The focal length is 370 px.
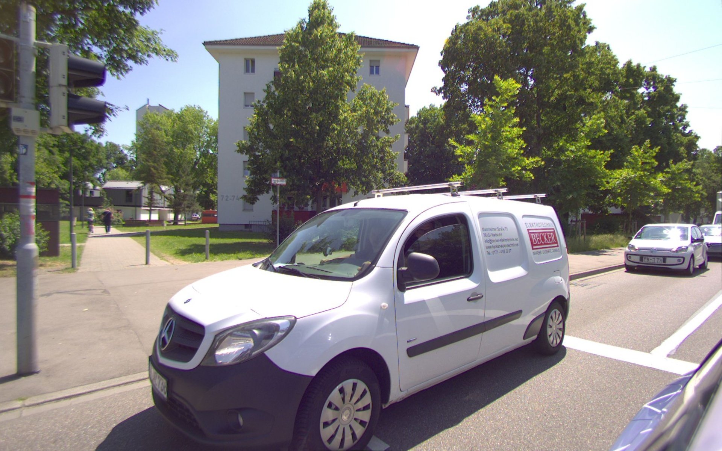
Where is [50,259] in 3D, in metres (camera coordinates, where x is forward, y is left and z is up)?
(10.94, 8.94, -1.09)

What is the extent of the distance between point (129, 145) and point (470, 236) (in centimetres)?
6442

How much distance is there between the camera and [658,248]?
1101cm

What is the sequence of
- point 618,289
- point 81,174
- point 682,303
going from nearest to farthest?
point 682,303 < point 618,289 < point 81,174

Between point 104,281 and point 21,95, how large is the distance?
17.0ft

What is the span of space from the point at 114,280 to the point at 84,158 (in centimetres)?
6966

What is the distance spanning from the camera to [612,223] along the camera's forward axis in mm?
30782

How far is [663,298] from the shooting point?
23.9 feet

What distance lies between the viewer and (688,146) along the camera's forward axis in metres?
36.7

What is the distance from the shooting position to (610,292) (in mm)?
7967

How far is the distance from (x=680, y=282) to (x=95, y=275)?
547 inches

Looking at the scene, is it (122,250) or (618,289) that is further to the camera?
(122,250)

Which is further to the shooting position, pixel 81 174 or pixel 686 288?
pixel 81 174

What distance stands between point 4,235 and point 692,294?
1632 centimetres

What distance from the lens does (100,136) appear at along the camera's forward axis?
13.6 metres

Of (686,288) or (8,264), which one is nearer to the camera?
(686,288)

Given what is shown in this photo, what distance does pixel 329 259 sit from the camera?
13.5ft

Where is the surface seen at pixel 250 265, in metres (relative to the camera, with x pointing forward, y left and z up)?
(3.54, 1.01, -0.41)

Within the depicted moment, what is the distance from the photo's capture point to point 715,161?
5301cm

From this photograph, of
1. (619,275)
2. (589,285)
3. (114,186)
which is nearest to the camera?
(589,285)

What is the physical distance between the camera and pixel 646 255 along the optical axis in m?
11.2

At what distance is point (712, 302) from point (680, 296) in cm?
69

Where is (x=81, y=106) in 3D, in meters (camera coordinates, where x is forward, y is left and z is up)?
(3.57, 2.63, 1.06)
